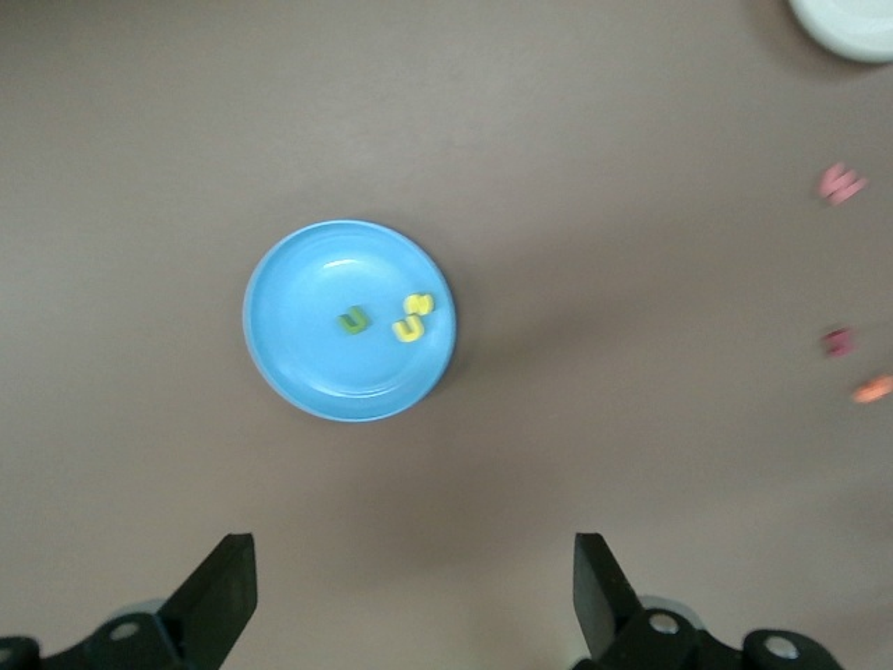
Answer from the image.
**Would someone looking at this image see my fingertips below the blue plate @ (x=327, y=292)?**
Yes.

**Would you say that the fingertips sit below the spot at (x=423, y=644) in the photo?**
No.

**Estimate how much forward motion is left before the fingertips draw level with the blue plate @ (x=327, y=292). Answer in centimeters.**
Looks like 37 cm.

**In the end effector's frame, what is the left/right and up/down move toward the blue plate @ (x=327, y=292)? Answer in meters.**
You'd move 0.11 m left and 0.08 m up.

